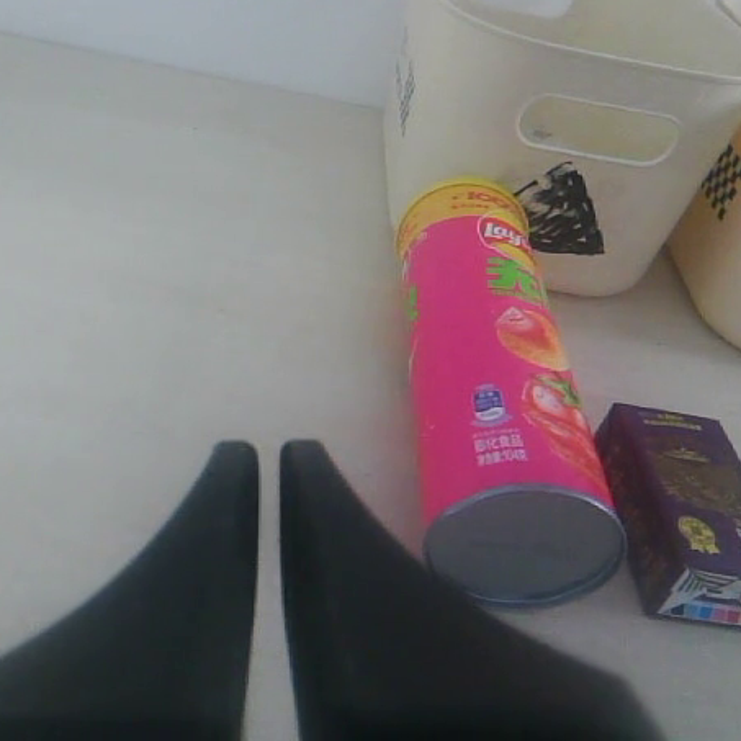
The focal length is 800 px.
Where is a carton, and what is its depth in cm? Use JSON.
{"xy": [700, 514], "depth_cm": 30.2}
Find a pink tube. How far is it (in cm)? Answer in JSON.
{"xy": [499, 380], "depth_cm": 30.6}
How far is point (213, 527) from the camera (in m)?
0.09
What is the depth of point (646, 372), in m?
0.43
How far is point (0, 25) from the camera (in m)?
0.65
